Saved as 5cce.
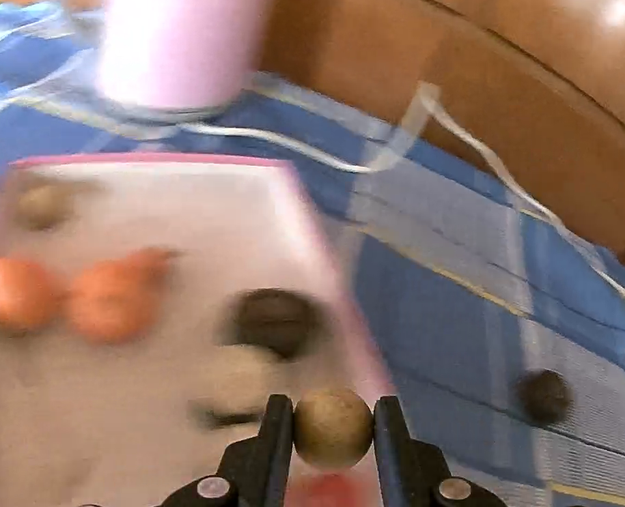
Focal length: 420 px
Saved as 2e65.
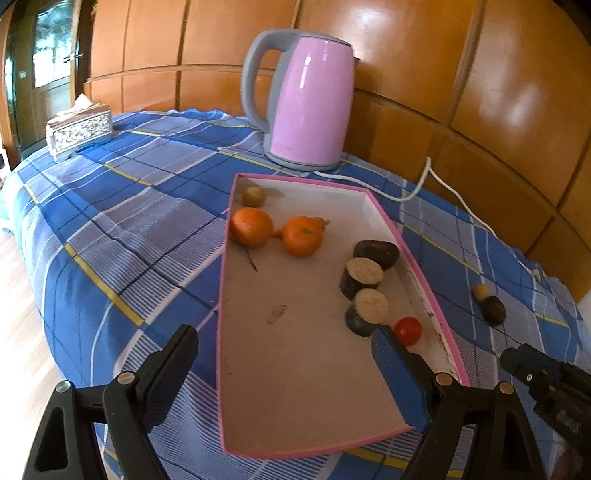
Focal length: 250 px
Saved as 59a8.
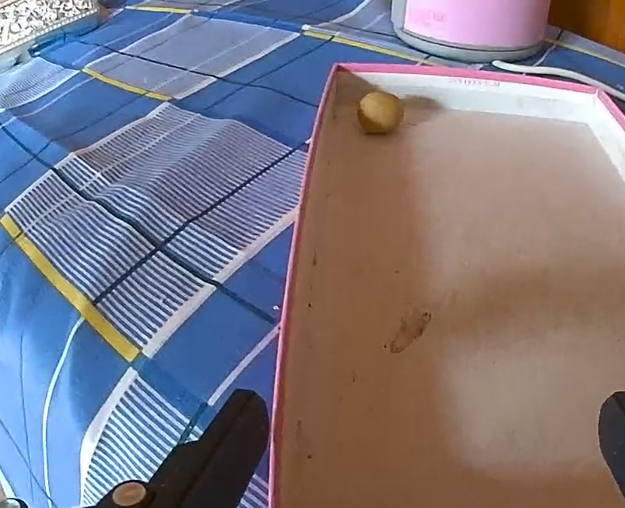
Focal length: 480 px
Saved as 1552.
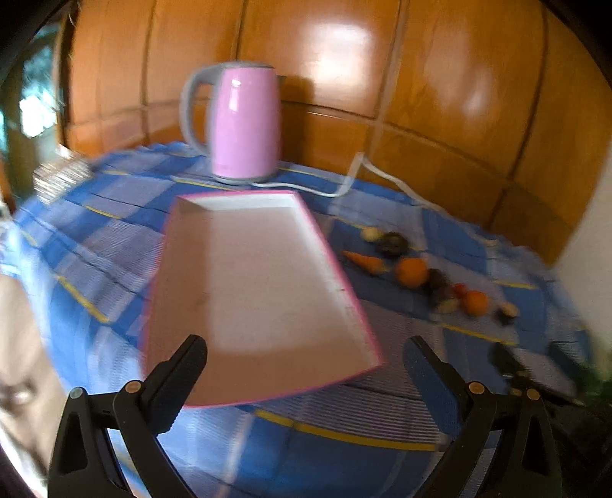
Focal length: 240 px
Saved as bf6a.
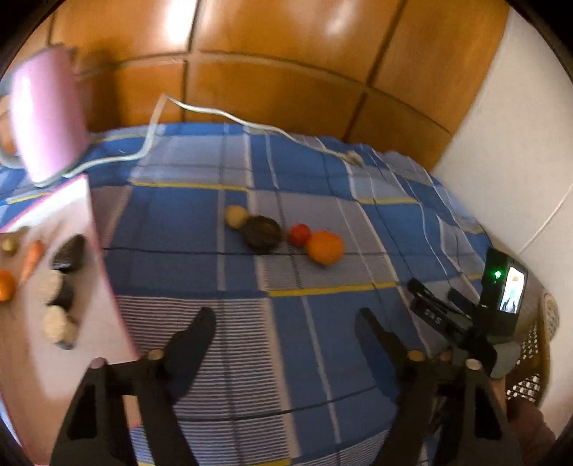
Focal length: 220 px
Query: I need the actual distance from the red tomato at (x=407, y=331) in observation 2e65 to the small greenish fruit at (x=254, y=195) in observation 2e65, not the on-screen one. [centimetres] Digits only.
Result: 21.8
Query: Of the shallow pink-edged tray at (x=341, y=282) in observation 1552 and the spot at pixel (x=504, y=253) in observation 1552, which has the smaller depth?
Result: shallow pink-edged tray at (x=341, y=282) in observation 1552
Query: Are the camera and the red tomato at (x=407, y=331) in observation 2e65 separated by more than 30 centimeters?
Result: No.
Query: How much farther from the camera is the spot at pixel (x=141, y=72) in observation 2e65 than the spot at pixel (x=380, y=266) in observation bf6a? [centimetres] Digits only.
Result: 35.5
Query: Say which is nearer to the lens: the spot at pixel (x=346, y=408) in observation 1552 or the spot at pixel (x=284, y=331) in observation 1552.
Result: spot at pixel (x=346, y=408) in observation 1552
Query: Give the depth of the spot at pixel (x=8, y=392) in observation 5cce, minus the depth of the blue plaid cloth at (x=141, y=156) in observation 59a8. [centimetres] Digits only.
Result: -13.7
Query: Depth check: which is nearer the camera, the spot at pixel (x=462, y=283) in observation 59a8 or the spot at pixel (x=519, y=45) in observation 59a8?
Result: spot at pixel (x=462, y=283) in observation 59a8
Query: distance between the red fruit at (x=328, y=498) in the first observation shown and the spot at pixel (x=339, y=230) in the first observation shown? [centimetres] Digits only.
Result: 19.5
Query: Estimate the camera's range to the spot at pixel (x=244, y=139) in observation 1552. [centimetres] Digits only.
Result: 36.8
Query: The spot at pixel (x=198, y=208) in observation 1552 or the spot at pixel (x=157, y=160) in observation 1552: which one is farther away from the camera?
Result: spot at pixel (x=157, y=160) in observation 1552
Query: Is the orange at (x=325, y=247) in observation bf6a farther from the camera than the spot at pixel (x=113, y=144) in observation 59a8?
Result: No.
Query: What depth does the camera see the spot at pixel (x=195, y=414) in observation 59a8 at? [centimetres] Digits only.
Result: 16.1
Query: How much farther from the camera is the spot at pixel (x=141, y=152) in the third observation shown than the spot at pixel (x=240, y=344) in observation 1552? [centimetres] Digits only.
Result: 9.6
